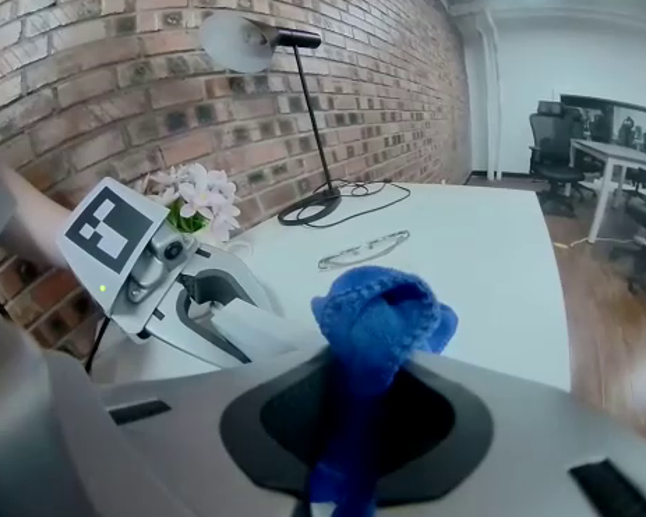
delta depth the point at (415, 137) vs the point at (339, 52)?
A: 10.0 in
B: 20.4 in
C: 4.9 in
B
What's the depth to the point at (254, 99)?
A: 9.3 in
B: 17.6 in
B
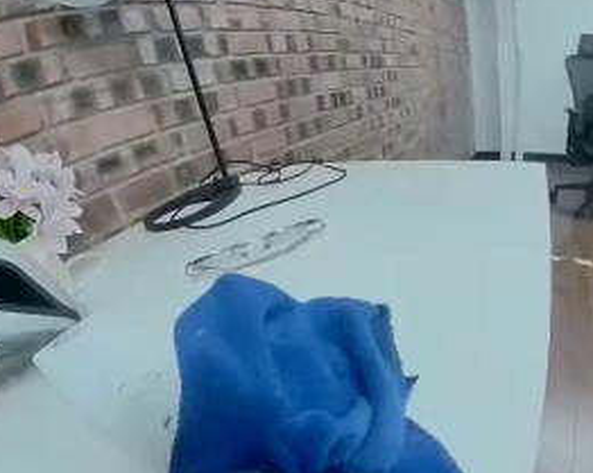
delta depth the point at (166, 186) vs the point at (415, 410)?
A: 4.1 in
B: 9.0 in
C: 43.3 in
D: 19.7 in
D
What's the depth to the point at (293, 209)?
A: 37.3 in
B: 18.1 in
B
